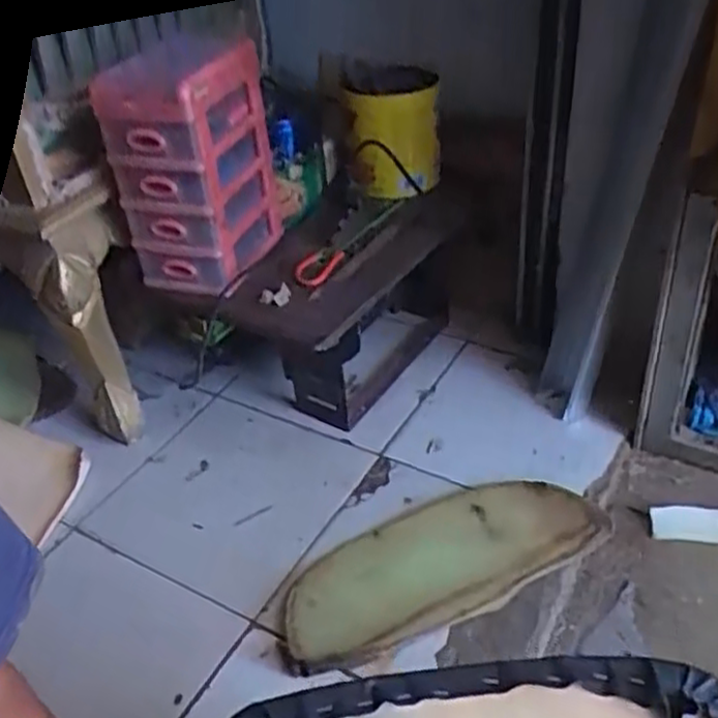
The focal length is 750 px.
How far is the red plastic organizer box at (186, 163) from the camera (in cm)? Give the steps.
Edge pixels: (156, 45), (225, 287)
Actual span ~ 30.6 cm
Span in pixels = sqrt((225 - 156)**2 + (287 - 45)**2) = 252 px
Depth = focal length * actual span / span in pixels = 750 * 30.6 / 252 = 91.1 cm
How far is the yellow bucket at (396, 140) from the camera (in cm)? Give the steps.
Edge pixels: (390, 64), (390, 200)
Actual span ~ 18.9 cm
Span in pixels = 200 - 64 = 136 px
Depth = focal length * actual span / span in pixels = 750 * 18.9 / 136 = 104.2 cm
